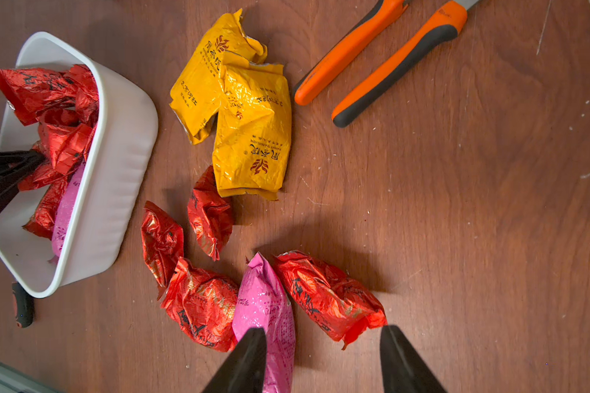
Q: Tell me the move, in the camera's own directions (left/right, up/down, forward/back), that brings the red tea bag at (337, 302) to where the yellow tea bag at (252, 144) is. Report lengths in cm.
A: left: 6.3; up: 10.5; forward: 1.4
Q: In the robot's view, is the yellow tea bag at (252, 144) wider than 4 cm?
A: Yes.
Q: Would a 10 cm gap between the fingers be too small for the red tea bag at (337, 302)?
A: No.
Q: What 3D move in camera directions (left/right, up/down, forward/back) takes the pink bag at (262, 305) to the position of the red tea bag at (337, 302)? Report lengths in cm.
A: right: 5.6; up: 0.7; back: 1.3
